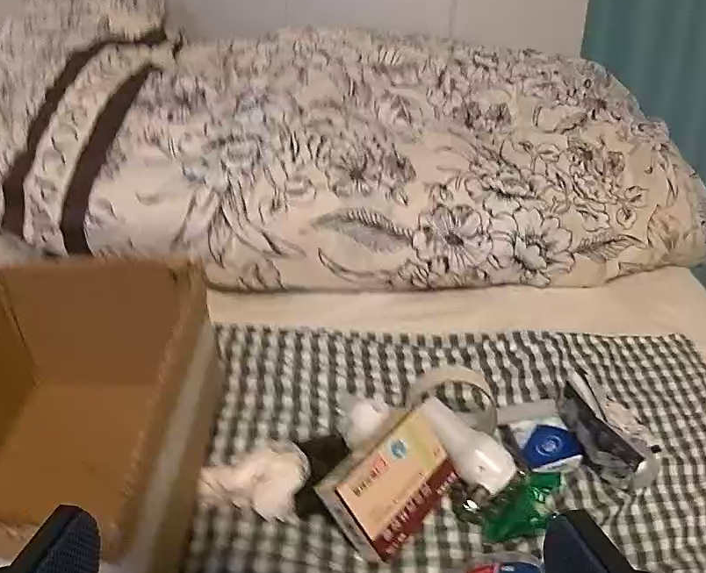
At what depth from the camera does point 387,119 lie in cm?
77.2

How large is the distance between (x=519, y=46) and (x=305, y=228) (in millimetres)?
926

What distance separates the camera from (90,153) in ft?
1.957

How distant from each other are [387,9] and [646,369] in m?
1.015

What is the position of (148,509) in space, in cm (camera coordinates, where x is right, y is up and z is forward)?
(-11.5, -12.3, 27.1)

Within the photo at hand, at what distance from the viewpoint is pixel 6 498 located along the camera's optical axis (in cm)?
38.2

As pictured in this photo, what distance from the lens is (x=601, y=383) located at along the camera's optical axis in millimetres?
546

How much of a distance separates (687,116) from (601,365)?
1169mm

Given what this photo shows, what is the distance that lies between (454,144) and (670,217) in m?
0.362

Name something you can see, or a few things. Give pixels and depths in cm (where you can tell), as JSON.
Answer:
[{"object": "tape roll", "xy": [457, 390]}, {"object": "white bottle", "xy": [474, 451], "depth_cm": 42.7}, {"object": "open box", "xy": [35, 407], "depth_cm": 47.9}, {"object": "blue-and-white packet", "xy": [549, 447], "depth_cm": 45.8}, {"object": "red-and-cream medicine carton", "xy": [391, 486], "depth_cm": 38.5}, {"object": "green wrapper", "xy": [518, 504], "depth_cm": 40.2}]

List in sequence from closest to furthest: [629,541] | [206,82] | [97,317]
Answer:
[629,541] → [97,317] → [206,82]

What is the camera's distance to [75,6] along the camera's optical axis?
0.780m

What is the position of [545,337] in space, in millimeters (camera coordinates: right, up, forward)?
(227, -55, 609)

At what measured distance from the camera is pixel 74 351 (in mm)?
488

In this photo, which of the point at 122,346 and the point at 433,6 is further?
the point at 433,6

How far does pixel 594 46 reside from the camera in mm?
1232

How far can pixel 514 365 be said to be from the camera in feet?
1.871

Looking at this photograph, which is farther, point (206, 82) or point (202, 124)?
point (206, 82)
